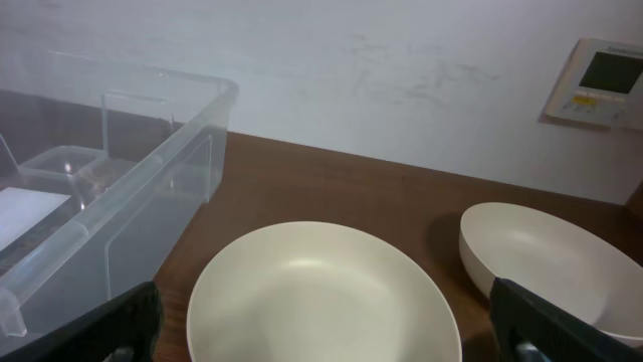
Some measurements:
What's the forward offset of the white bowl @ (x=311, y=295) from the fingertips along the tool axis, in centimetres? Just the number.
16.2
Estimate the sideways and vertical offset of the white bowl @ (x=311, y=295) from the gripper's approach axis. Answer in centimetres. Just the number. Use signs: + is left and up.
(0.7, -15.5)
